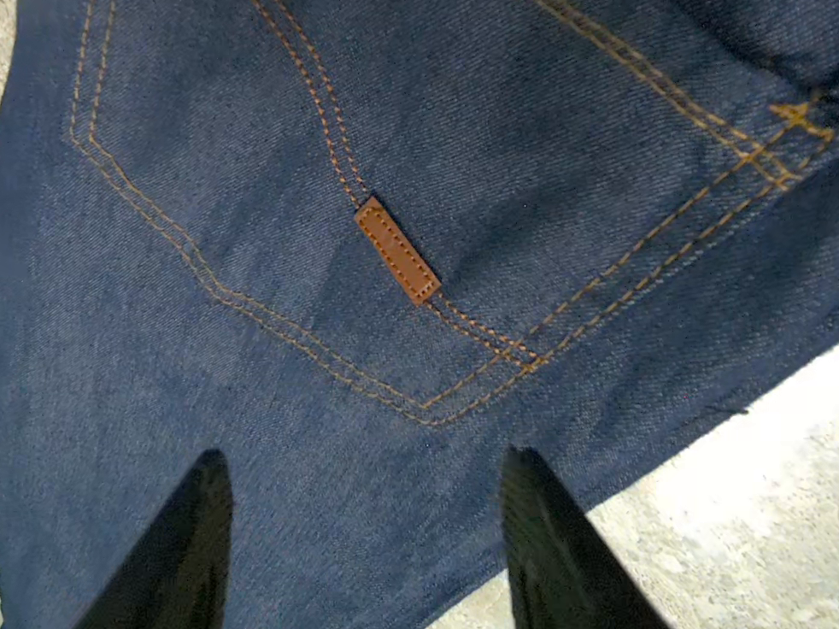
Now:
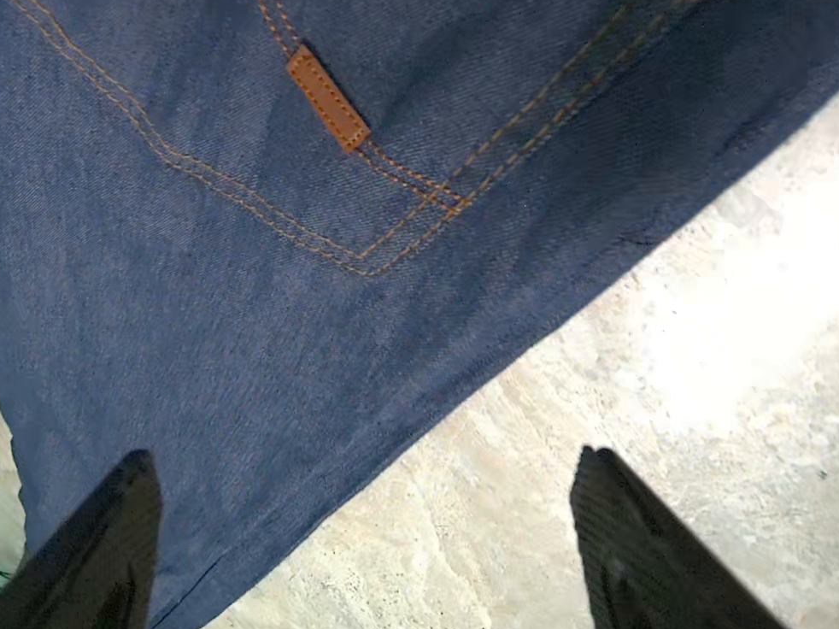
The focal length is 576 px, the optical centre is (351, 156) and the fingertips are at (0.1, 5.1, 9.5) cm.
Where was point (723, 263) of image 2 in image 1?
[760, 460]
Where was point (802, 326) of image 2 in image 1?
out of view
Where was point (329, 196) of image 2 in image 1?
[394, 344]
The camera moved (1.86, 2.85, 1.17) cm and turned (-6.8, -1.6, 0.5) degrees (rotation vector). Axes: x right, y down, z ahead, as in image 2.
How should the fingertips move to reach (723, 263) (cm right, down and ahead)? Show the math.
In image 1: (760, 460)
Lens distortion: small, but non-square pixels can throw off triangulation
Estimated depth ≈ 13.3 cm
Right of the camera ≈ 8.6 cm
Down from the camera ≈ 2.3 cm
From the fingertips = (right, down, depth) − fingertips = (8.6, 2.3, 13.3) − (0.1, 5.1, 9.5) = (8.5, -2.8, 3.8) cm
Is that point where the fingertips would close? no
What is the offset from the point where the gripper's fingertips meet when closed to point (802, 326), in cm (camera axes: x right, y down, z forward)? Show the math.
In image 1: out of view, so can't triangulate
Estimated depth ≈ 13.1 cm
Right of the camera ≈ 10.3 cm
Down from the camera ≈ 3.6 cm
From the fingertips = (right, down, depth) − fingertips = (10.3, 3.6, 13.1) − (0.1, 5.1, 9.5) = (10.2, -1.5, 3.6) cm
Is that point where the fingertips would close? no
